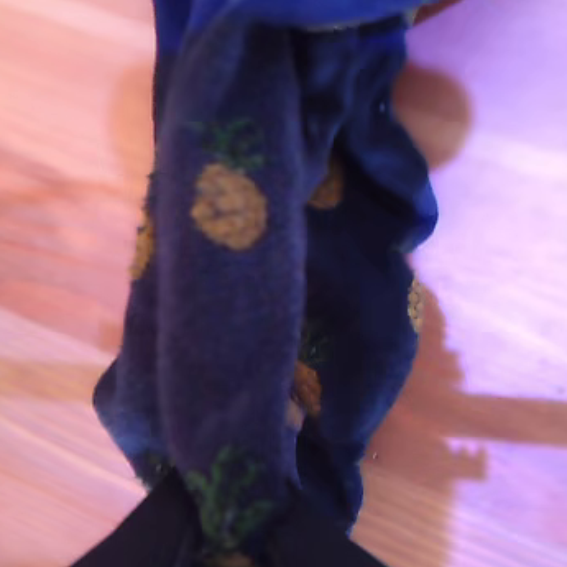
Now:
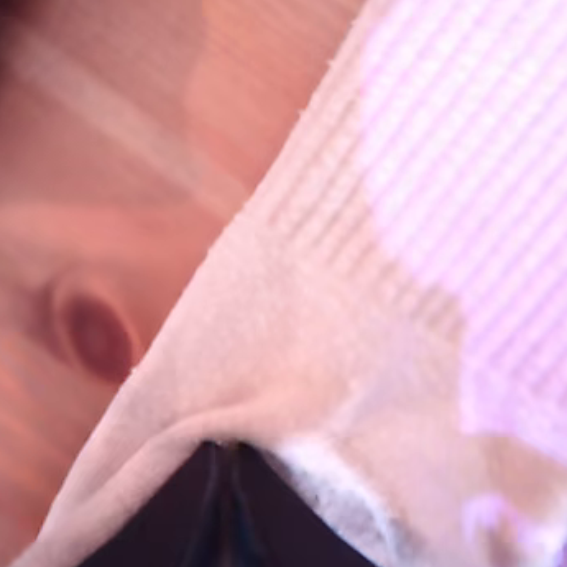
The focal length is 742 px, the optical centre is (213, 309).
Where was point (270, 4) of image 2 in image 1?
out of view
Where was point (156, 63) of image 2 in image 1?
out of view
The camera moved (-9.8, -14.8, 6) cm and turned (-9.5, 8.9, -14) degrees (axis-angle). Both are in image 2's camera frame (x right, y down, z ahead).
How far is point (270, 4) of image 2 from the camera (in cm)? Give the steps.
Same point in image 1: out of view, so can't triangulate
Depth by eye ≈ 11.7 cm
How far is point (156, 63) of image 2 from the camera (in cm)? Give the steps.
Same point in image 1: out of view, so can't triangulate
Depth by eye ≈ 12.2 cm
